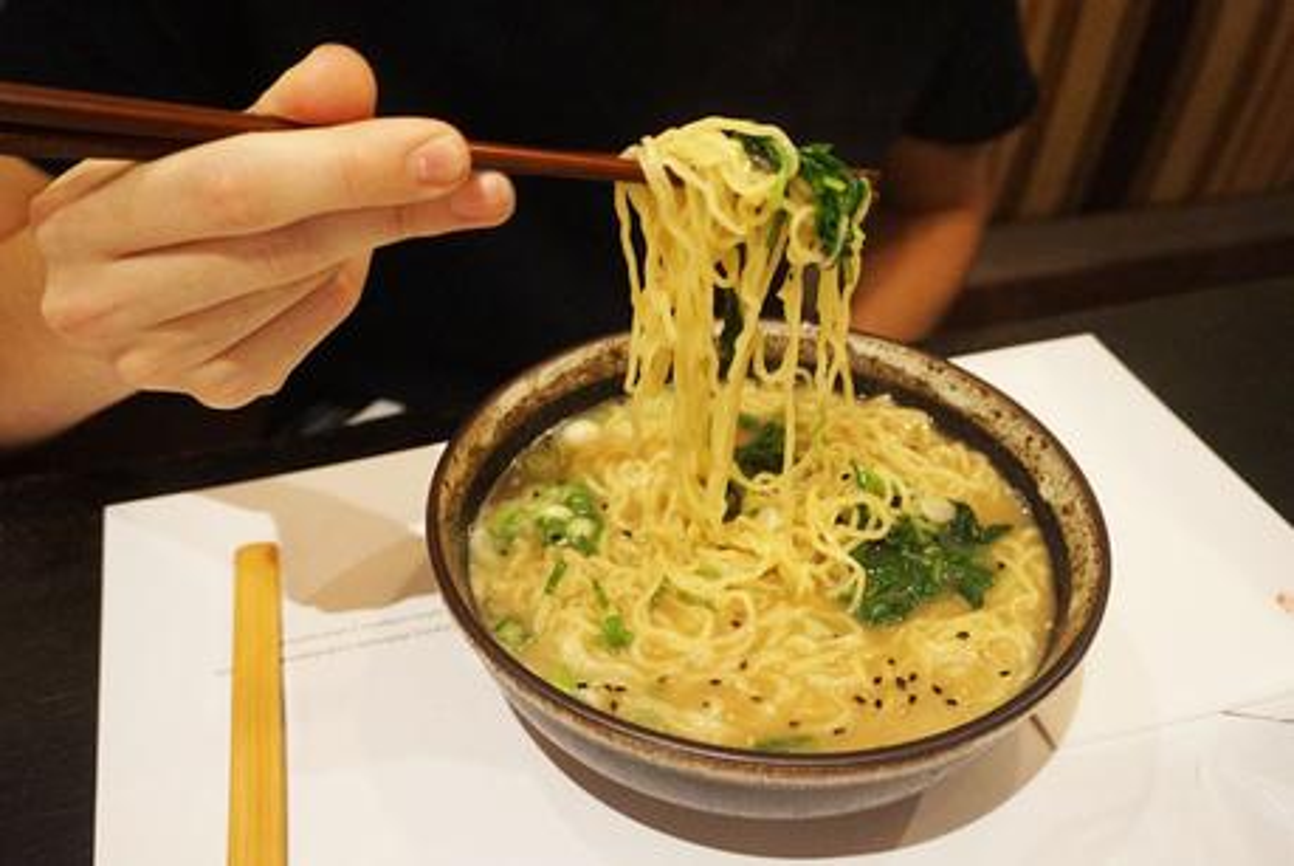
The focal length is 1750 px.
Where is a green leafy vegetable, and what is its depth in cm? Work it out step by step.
Pixel: (926, 565)
Endpoints: (855, 610), (1007, 528)
Span in pixels = √((1007 − 855)² + (610 − 528)²) = 173 px
Actual span ≈ 5.3 cm
Depth = focal length × actual span / span in pixels = 1750 × 5.3 / 173 = 53.6 cm
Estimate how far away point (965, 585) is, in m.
0.528
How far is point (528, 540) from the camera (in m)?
0.539
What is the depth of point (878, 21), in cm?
71.0
